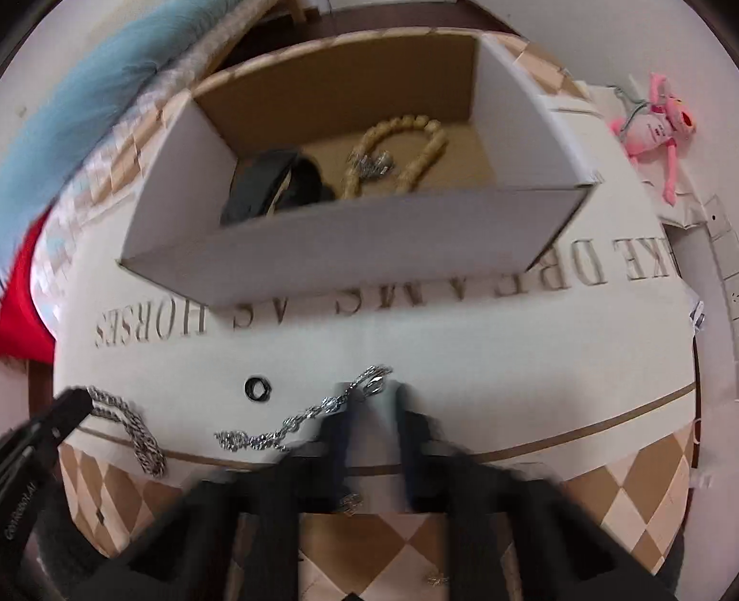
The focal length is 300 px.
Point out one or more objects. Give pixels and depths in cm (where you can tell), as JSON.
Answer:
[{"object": "white cardboard box", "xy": [327, 249], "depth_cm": 10.3}, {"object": "pink toy", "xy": [657, 125]}, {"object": "black band", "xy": [274, 182]}, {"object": "black ring", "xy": [258, 388]}, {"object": "thin silver chain", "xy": [298, 420]}, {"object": "wooden bead bracelet", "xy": [423, 139]}]

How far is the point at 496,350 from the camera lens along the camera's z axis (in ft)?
0.412

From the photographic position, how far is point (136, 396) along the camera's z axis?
5.81 inches

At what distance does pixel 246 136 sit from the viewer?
0.548ft

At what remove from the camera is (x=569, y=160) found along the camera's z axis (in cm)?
7.3

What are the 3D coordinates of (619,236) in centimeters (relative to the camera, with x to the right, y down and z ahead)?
(15.4, -4.2, 13.0)

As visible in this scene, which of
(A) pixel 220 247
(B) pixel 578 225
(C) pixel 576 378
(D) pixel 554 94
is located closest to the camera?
(A) pixel 220 247

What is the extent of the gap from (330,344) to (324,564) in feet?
0.386

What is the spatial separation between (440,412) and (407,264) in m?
0.066

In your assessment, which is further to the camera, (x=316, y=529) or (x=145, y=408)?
(x=145, y=408)

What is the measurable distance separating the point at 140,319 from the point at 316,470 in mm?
179

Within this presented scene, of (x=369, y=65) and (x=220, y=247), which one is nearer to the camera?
(x=220, y=247)

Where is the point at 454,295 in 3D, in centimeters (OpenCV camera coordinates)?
(4.0, -0.2, 13.6)

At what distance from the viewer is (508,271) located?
0.132 m

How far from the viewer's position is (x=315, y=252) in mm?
104

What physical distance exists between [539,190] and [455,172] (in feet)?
0.307

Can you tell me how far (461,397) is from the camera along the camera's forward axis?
4.80 inches

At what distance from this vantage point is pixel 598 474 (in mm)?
96
